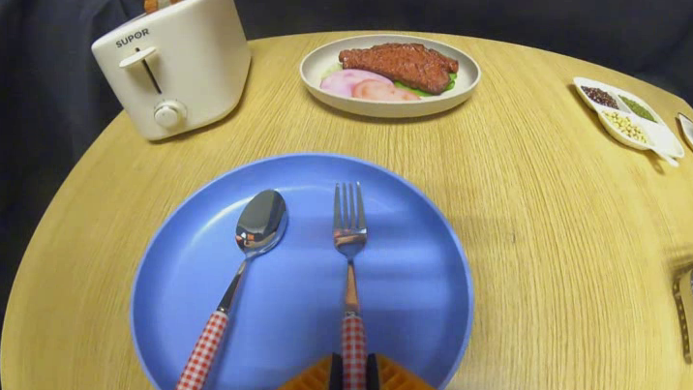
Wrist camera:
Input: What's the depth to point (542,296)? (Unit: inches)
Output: 6.9
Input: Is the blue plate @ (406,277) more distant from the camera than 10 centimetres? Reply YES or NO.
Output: YES
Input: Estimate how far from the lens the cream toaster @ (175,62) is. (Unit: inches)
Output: 9.8
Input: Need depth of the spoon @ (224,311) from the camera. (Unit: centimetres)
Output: 16.2
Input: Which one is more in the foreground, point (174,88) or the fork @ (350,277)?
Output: fork @ (350,277)
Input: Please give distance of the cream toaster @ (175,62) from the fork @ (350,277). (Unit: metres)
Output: 0.273
